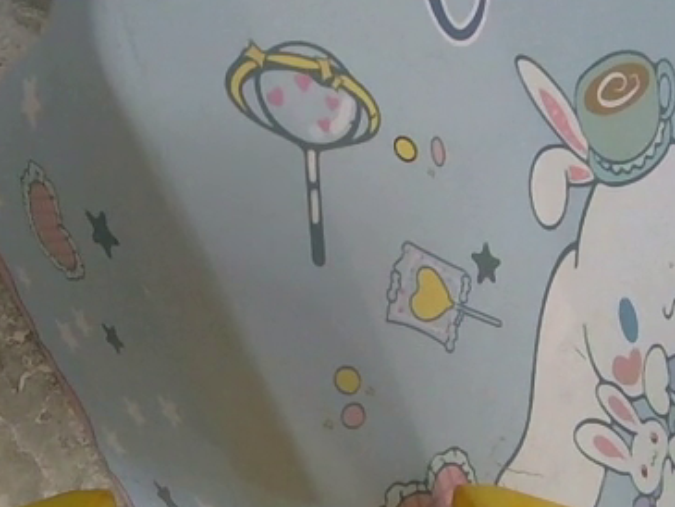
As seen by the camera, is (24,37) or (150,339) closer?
(150,339)

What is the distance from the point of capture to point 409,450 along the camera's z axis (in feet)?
0.302

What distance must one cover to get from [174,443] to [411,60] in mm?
64

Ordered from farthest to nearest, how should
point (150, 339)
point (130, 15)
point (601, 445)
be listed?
point (601, 445) → point (150, 339) → point (130, 15)

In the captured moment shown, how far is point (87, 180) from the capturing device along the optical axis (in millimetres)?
85

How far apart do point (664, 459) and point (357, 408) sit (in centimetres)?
7.4

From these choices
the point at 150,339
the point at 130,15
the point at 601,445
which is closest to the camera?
the point at 130,15

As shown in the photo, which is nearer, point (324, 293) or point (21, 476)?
point (324, 293)

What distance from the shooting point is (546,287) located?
0.115 meters

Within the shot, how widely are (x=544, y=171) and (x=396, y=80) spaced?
3.4 centimetres

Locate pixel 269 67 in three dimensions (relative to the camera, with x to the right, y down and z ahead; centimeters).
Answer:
(-0.8, -2.1, 8.1)

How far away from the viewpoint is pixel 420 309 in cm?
9.6

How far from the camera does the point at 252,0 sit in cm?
8.0

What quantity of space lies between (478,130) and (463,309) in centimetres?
2.6

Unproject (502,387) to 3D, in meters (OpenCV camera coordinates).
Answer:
(0.023, 0.019, 0.106)

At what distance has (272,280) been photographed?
81mm

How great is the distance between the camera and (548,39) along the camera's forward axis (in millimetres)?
118

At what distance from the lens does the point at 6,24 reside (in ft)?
0.441

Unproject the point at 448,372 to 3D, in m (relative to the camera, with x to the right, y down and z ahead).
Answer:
(0.015, 0.016, 0.098)

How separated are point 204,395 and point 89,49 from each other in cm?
4.5

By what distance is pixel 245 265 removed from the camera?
0.258 ft

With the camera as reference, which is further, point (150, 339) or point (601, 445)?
point (601, 445)

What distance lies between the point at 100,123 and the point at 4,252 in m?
0.060
